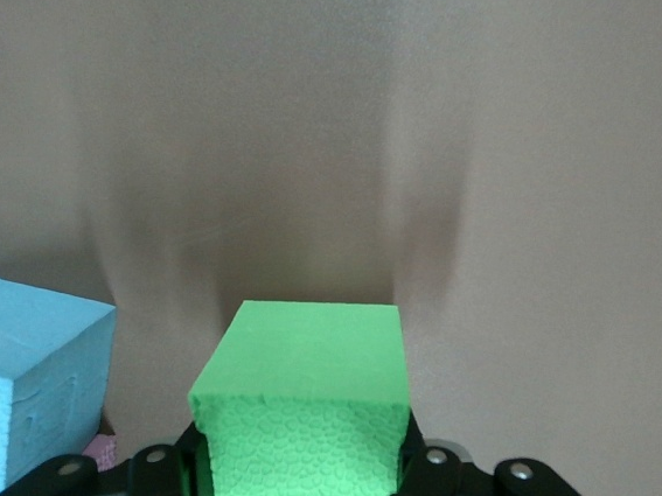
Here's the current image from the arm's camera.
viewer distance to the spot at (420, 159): 17 cm.
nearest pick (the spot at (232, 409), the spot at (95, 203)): The spot at (232, 409).
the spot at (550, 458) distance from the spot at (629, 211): 11 cm.
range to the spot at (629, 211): 17 cm.
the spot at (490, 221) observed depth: 17 cm.
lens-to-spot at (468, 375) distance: 19 cm.
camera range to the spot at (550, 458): 19 cm.
